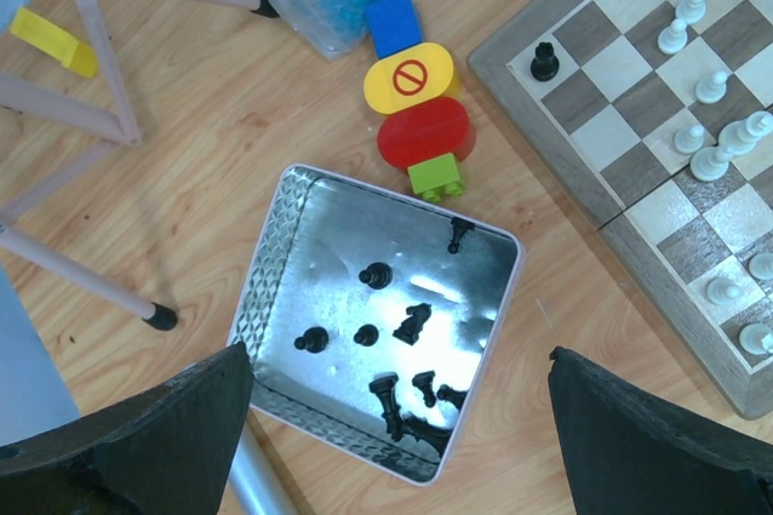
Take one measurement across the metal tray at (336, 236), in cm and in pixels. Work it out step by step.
True size ≈ 18.1 cm
Edges: (324, 441), (409, 198)
Size in the image = √((409 − 324)² + (441 − 198)²) = 257 px
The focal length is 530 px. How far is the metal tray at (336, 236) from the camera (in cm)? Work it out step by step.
Distance = focal length × true size ÷ size in the image = 530 × 18.1 ÷ 257 = 37.3 cm
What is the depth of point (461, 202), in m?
0.374
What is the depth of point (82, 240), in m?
0.465
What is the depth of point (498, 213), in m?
0.366
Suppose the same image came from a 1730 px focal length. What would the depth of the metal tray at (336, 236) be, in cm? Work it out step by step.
Distance = focal length × true size ÷ size in the image = 1730 × 18.1 ÷ 257 = 121.8 cm
